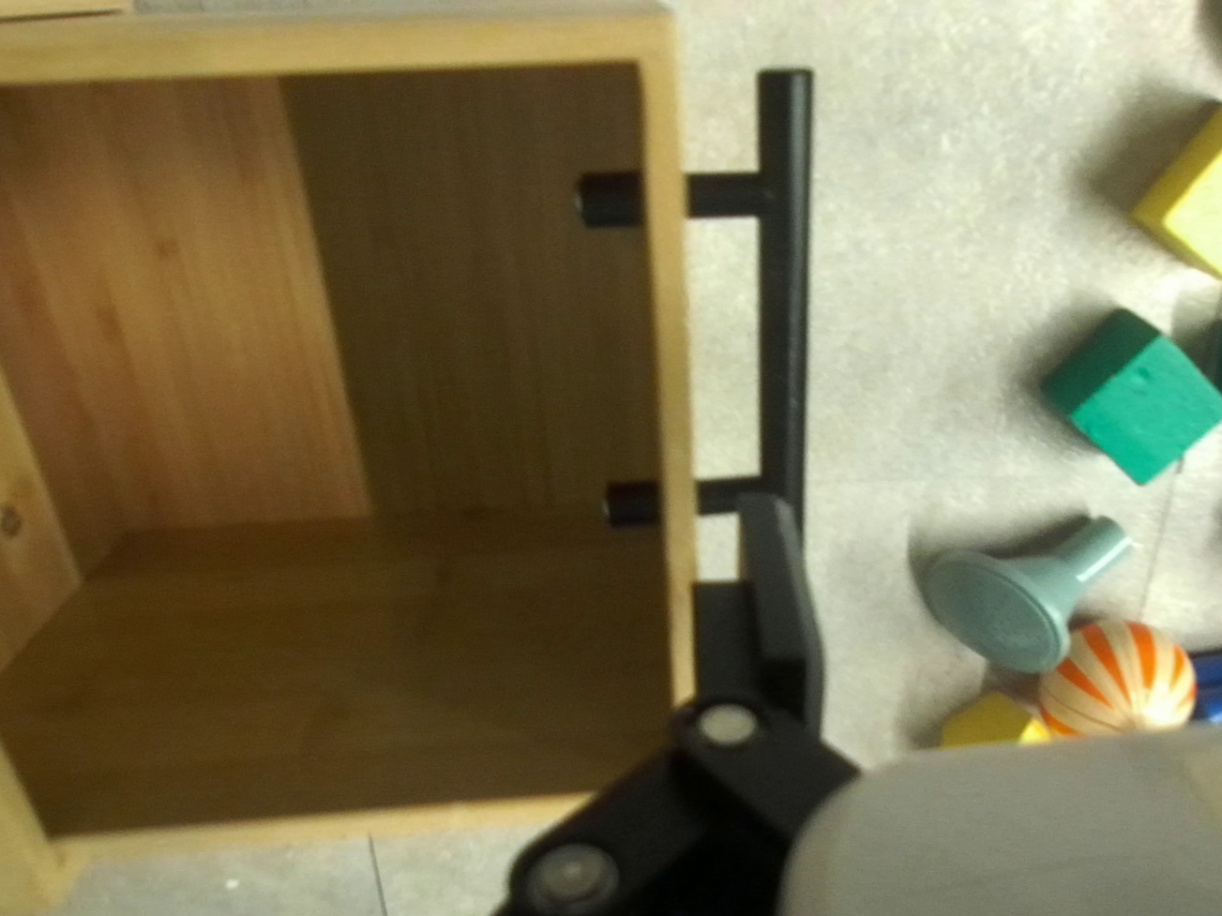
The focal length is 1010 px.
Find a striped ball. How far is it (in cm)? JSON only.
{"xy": [1119, 687], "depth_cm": 35.5}
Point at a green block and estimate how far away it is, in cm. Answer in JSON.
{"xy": [1131, 392], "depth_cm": 31.2}
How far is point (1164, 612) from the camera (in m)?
0.388
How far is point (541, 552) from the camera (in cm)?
29.5
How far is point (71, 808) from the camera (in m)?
0.212
